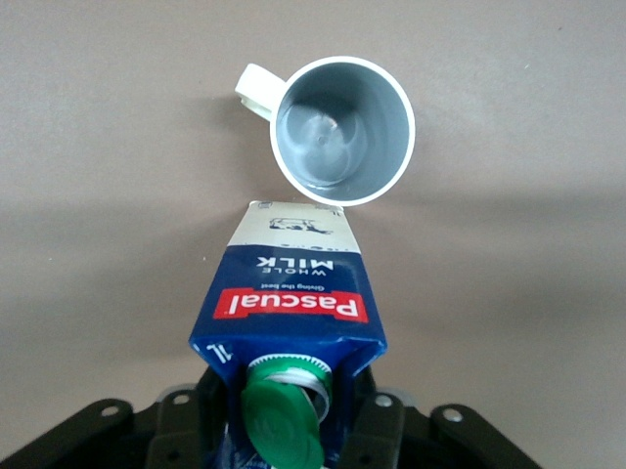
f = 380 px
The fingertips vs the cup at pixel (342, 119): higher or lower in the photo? Lower.
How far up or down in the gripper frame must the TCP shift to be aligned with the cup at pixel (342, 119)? 14.4 cm up.
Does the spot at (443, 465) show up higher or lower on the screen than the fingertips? Lower.
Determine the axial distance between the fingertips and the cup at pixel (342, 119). 14.8 cm.
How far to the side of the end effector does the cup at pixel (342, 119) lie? 3.1 cm to the right.
